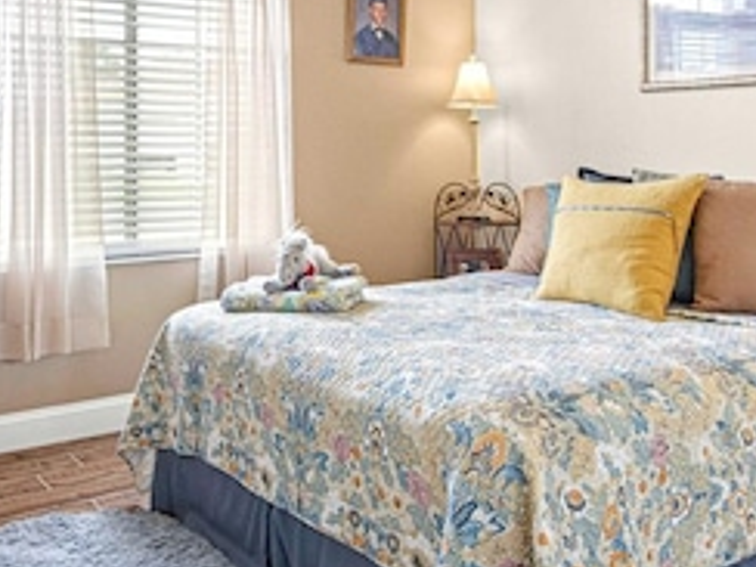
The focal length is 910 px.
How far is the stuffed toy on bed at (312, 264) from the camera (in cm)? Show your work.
Endpoints: (265, 286), (356, 264)
True span: about 30.0 cm
Span in the image = sqrt((356 - 265)^2 + (286 - 264)^2) = 94 px
Distance from the camera = focal length * true span / span in the image = 910 * 30.0 / 94 = 290.4 cm
